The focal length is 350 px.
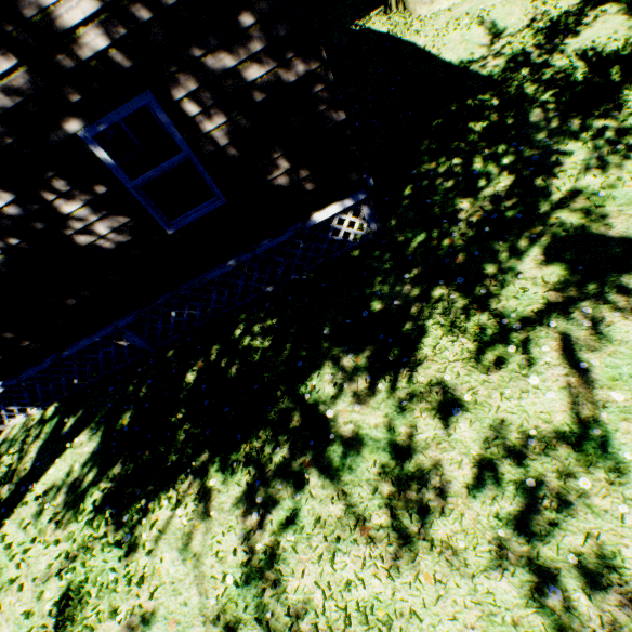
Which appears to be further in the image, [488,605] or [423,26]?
[423,26]

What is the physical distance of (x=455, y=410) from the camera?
3.97 metres

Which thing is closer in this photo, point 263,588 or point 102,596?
point 263,588

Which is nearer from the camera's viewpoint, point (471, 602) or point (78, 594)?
point (471, 602)

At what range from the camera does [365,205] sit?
591 cm

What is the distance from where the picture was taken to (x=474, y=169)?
654cm

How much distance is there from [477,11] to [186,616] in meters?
14.9

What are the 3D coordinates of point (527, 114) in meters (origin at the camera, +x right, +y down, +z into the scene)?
(4.26, -4.05, 6.92)

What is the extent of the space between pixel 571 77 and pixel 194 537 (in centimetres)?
1062

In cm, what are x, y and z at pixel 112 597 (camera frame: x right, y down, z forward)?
(-255, 354, 434)

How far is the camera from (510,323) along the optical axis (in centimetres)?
440

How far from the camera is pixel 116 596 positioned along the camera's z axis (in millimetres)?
4328

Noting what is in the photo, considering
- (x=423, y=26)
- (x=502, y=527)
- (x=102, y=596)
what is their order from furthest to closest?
(x=423, y=26)
(x=102, y=596)
(x=502, y=527)

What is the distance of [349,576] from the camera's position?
11.4ft

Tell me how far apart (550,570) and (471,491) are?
2.70ft

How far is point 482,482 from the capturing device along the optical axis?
3.49 metres

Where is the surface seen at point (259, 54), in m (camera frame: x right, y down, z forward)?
(-0.67, -3.12, 4.21)

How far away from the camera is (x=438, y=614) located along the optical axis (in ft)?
9.92

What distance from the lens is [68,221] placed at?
4.98m

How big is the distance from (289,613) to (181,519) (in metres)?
1.92

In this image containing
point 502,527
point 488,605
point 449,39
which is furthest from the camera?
point 449,39

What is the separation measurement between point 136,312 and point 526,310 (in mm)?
6137

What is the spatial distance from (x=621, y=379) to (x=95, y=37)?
6.62 meters
